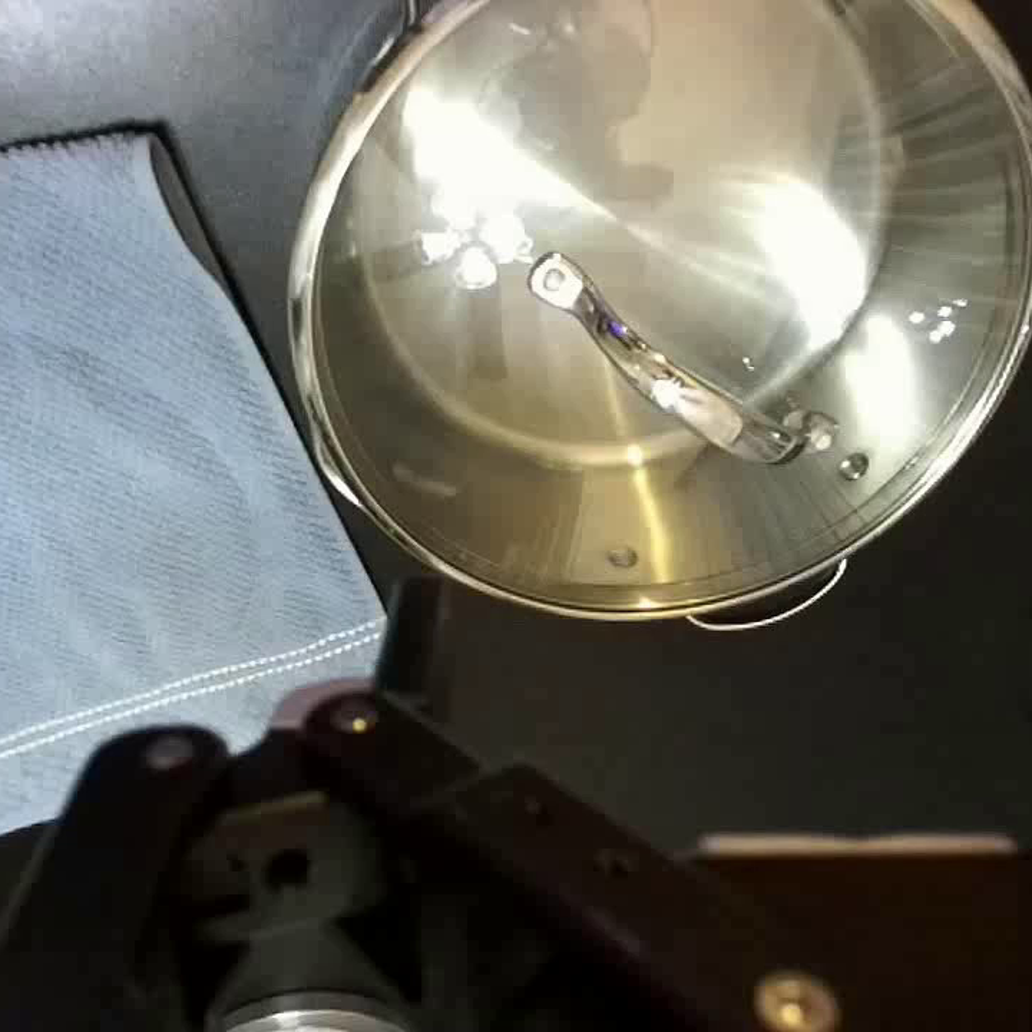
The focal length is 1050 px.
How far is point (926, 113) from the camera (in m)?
0.385
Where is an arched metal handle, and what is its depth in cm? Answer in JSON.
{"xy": [672, 381], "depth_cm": 29.6}
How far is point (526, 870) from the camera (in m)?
0.085
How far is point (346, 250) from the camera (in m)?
0.434
